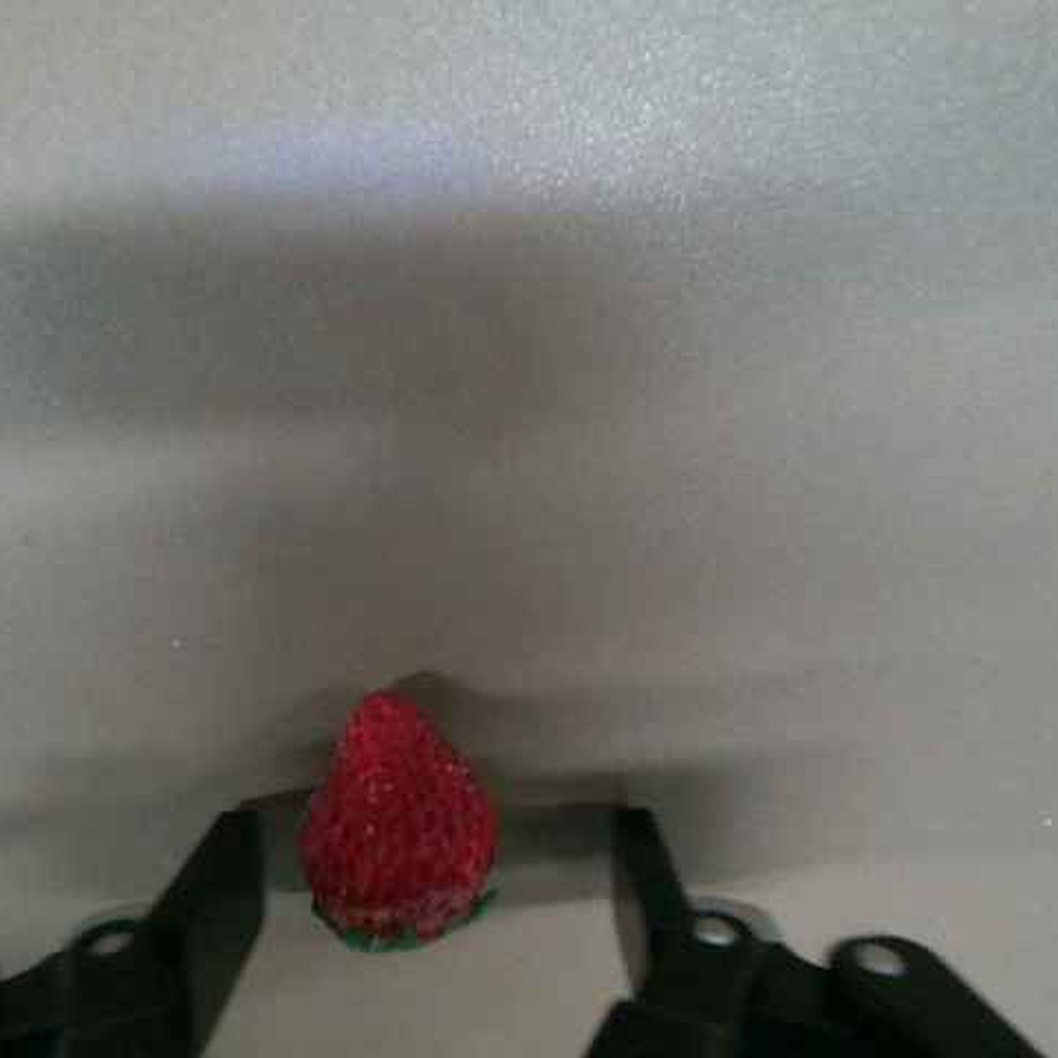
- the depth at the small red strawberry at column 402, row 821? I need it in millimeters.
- It's about 129 mm away.
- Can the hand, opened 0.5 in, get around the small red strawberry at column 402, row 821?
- no
